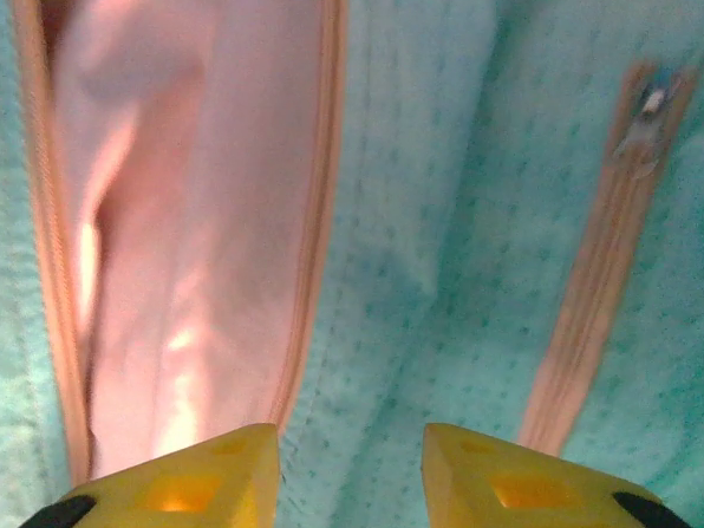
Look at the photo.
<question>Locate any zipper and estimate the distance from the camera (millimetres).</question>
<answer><320, 225>, 110 millimeters</answer>
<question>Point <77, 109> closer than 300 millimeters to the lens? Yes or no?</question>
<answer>yes</answer>
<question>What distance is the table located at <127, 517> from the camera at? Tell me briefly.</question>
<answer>I'd need a view that shows the table, and this one doesn't.</answer>
